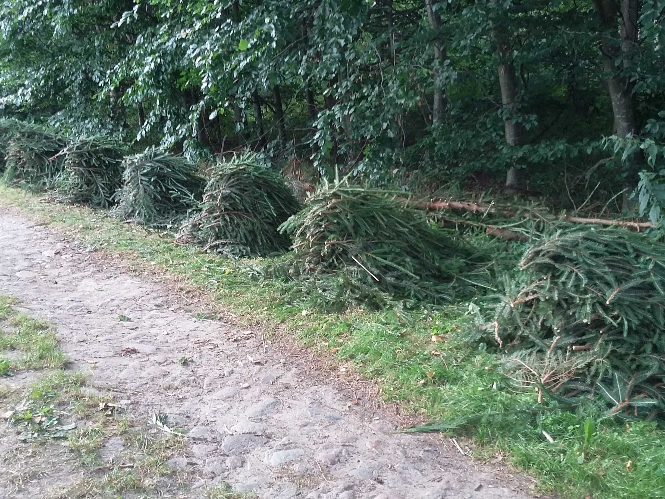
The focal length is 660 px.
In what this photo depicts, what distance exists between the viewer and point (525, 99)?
8.72 metres

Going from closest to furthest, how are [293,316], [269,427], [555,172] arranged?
1. [269,427]
2. [293,316]
3. [555,172]

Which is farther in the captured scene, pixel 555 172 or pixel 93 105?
pixel 93 105

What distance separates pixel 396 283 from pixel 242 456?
266 cm

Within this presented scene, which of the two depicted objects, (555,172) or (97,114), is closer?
(555,172)

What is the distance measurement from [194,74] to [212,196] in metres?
3.02

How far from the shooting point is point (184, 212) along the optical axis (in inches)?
371

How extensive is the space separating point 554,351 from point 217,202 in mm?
4643

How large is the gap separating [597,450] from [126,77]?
433 inches

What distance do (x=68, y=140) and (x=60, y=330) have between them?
8.17 m

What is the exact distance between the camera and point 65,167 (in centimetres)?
1103

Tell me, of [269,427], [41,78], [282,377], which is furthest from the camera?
[41,78]

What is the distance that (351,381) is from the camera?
4440mm

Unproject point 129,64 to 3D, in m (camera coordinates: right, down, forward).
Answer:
(-3.45, -3.15, 11.28)

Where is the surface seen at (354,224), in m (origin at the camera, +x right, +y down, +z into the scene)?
(0.21, -0.23, 6.15)

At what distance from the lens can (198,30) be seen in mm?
9281

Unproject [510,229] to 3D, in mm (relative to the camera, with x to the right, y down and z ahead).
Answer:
(1836, -209, 6747)

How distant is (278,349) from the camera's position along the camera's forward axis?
4.97m

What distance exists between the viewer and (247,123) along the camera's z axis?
44.4 ft

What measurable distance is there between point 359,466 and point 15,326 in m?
3.15

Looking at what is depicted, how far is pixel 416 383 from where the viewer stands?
4256mm

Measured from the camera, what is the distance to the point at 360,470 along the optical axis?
11.0 ft

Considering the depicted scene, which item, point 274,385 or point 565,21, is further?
point 565,21
